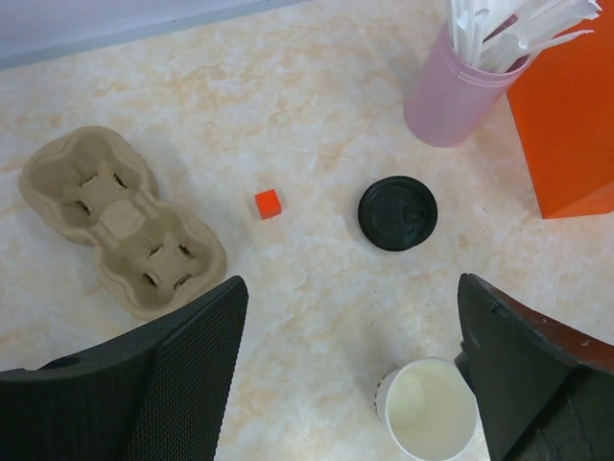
Seen from the camera, which is farther off, the spot at pixel [475, 195] or the spot at pixel [345, 396]? Answer: Looks like the spot at pixel [475, 195].
Depth estimate for the spot at pixel [391, 164], please. Answer: Close to 0.555 meters.
Find the distance between the spot at pixel [602, 346] and the camera. Answer: Roughly 0.077 meters from the viewpoint.
Is it the spot at pixel [314, 78] or the spot at pixel [363, 374] that's farther from the camera? Answer: The spot at pixel [314, 78], I'd say.
The spot at pixel [322, 198] and the spot at pixel [345, 396]: distance? Answer: Straight line: 0.239 meters.
How far does the spot at pixel [322, 198] lie from the point of view of this shot? Answer: It's roughly 0.534 meters from the lens.
Say how far the spot at pixel [475, 195] is from the spot at pixel [602, 346]. Answer: Roughly 0.508 meters in a straight line.
